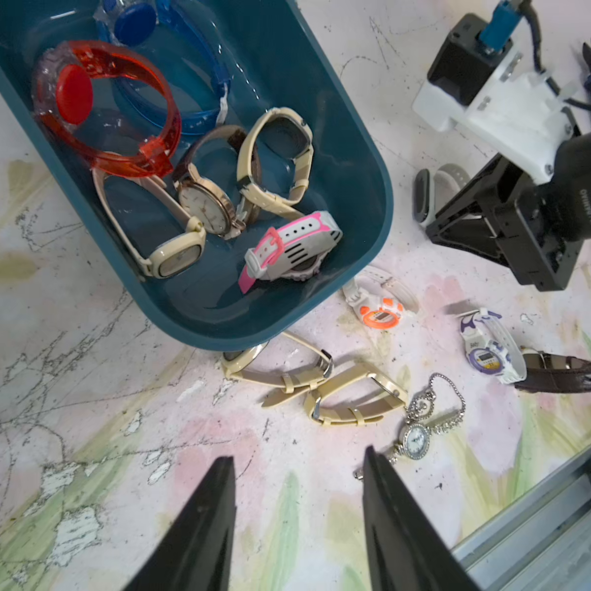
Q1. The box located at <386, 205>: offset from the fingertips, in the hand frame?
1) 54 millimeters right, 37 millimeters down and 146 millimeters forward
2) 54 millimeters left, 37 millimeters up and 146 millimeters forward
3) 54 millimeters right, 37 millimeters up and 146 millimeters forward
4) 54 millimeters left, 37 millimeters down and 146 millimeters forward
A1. 3

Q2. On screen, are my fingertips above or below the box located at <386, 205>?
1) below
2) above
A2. 1

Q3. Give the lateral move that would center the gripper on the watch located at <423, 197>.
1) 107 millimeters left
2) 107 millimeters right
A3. 2

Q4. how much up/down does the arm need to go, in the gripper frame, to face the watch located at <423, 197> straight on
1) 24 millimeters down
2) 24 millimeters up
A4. 2

